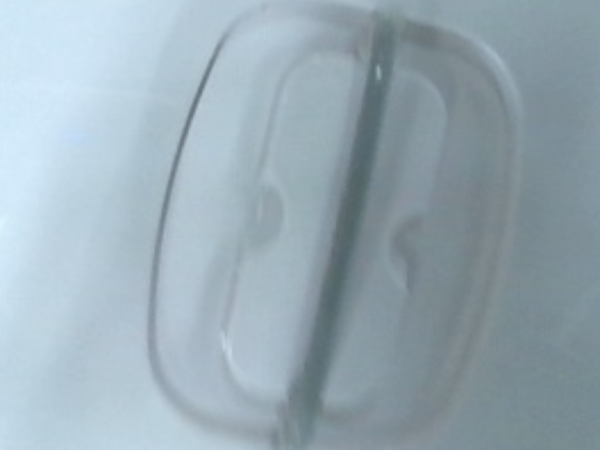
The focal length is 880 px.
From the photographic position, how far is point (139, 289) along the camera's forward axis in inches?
9.83

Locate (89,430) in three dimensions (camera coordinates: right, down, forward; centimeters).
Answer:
(-5.9, 5.7, 24.7)

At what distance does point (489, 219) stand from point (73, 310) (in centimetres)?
12.7

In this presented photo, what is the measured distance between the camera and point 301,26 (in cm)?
25.6

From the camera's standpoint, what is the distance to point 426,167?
27.0 centimetres

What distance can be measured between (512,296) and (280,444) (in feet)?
0.274

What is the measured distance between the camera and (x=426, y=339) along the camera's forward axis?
0.273 m

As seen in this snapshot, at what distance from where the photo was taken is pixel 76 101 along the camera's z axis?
0.784ft

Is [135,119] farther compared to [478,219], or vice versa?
[478,219]

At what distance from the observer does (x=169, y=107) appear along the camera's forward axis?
0.249m

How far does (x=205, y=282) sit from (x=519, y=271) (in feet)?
0.317

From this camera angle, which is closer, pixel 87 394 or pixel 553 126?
pixel 87 394

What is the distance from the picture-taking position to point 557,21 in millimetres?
271

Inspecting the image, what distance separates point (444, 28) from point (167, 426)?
0.465 ft

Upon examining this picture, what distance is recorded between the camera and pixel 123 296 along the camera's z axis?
0.248 meters

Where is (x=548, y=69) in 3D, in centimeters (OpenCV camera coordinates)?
(7.6, -4.8, 27.3)

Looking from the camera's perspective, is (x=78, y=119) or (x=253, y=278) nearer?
(x=78, y=119)

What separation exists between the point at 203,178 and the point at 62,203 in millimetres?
41

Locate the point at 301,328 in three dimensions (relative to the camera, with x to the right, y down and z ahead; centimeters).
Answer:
(0.0, 3.0, 26.4)

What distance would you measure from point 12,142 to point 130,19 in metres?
0.047

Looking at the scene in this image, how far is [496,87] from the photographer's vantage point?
26.9cm
